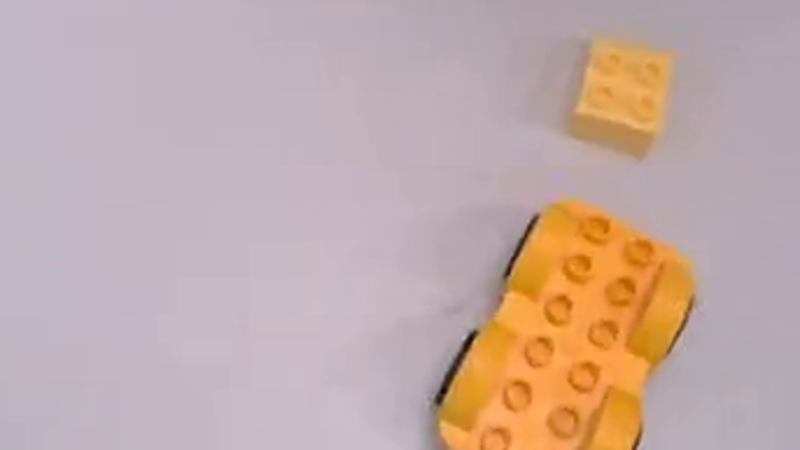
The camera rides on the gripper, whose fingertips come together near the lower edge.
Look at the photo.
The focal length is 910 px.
Input: Tell me how far the end effector's fingertips are from the small yellow block at pixel [621, 99]. Round it.
Output: around 26 centimeters
